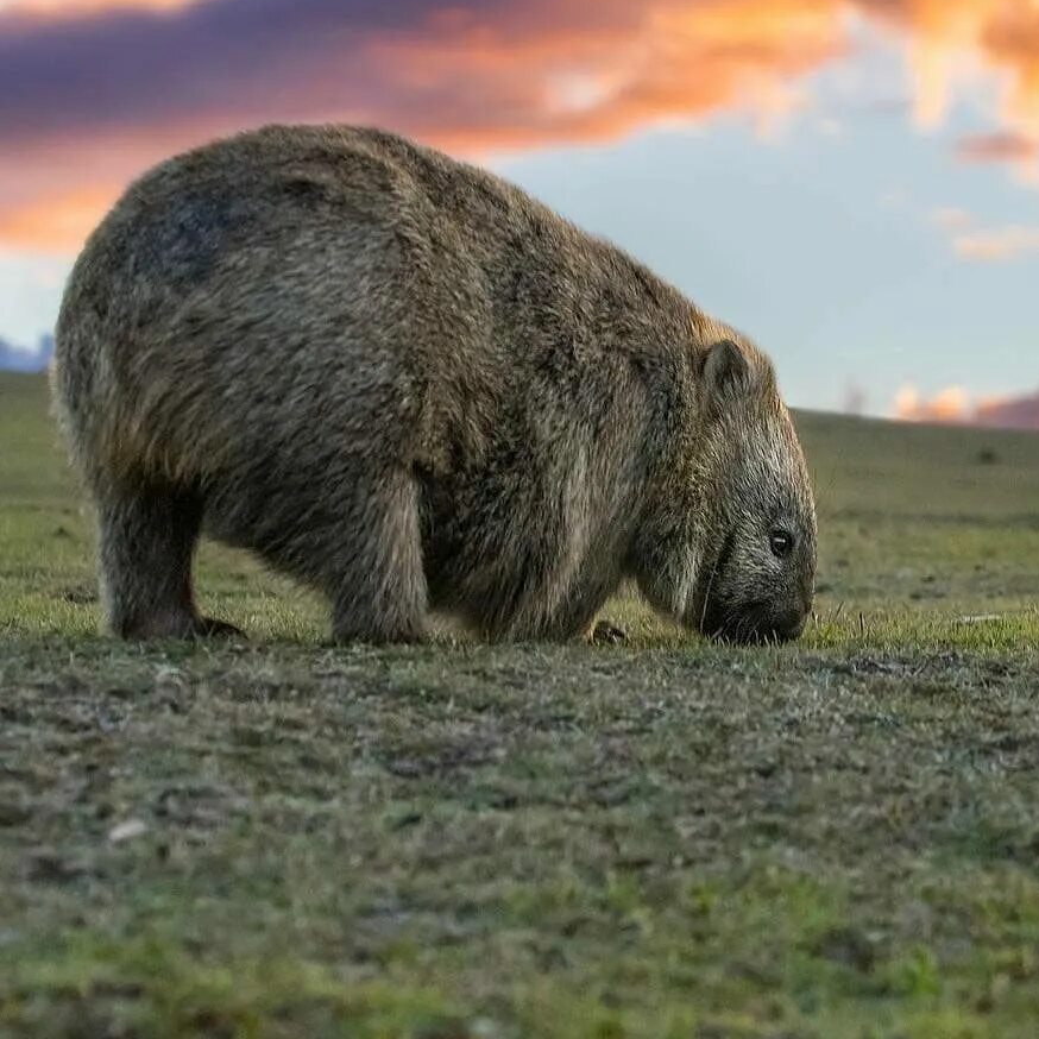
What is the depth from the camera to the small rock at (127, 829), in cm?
531.6
